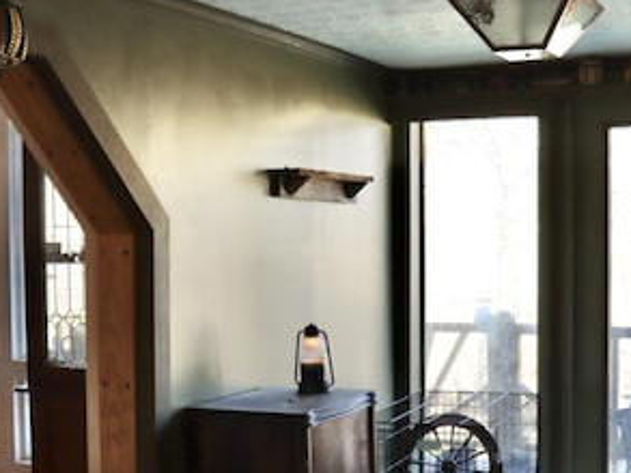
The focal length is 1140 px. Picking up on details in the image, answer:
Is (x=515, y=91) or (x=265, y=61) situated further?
(x=515, y=91)

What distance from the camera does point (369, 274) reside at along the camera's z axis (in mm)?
5752

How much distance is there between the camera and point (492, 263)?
5.98m

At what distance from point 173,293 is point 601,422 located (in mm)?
2653

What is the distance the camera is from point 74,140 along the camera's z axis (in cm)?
376

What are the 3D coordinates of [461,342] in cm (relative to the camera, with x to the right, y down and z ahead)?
(78, 57, 605)

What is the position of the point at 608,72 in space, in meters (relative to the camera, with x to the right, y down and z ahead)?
(1.45, -0.81, 5.66)

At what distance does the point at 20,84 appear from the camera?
3.61 metres

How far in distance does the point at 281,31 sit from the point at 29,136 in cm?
140

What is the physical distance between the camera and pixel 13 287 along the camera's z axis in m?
6.52

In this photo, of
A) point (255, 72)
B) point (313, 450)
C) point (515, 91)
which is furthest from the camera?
point (515, 91)

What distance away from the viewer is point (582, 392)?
5.75 meters

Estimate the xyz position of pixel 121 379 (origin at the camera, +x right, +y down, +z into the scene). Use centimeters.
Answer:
(-68, 50, 399)

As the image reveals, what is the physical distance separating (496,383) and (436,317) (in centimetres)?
49

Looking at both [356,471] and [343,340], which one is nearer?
[356,471]

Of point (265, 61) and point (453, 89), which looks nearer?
point (265, 61)

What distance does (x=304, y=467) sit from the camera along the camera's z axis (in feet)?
12.8

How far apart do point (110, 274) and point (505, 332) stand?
262 cm

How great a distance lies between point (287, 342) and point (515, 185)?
1732 millimetres

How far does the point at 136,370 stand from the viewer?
3.96 metres

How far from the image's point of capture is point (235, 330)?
4477mm

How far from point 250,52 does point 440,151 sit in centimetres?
174

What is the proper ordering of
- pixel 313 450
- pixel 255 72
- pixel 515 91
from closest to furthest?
pixel 313 450, pixel 255 72, pixel 515 91
